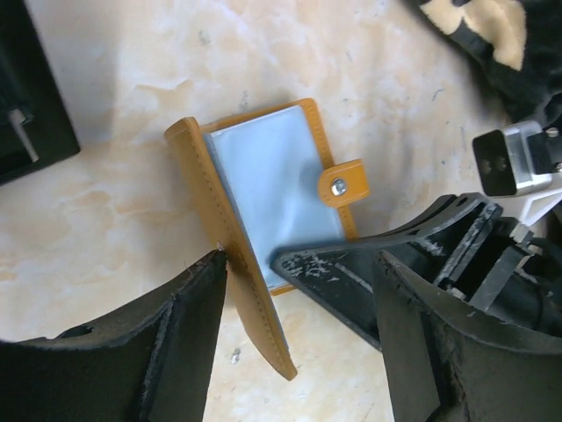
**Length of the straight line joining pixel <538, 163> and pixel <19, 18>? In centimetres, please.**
24.0 cm

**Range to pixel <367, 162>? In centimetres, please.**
Depth: 27.3 cm.

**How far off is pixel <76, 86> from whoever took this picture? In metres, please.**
Approximately 0.170 m.

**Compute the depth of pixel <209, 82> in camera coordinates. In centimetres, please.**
It's roughly 20.4 cm from the lens.

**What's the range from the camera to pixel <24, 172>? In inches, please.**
Around 5.2 in.

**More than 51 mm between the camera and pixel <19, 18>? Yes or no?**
Yes

